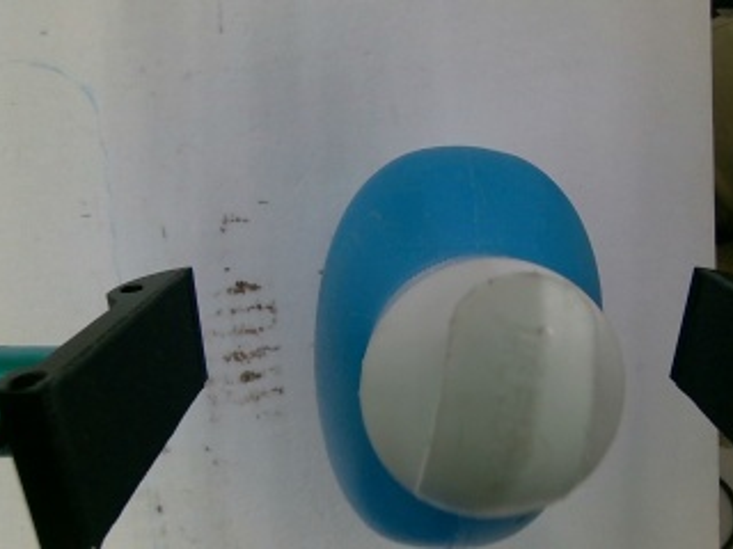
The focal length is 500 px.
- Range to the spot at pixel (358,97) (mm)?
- Approx. 243 millimetres.
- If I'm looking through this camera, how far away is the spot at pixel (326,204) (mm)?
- Approx. 247 millimetres.
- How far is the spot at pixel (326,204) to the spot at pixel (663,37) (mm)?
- Approx. 184 millimetres.
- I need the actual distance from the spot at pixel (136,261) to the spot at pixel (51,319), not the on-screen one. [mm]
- Approx. 53 millimetres.
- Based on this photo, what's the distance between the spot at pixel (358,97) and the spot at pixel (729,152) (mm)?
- Approx. 301 millimetres.
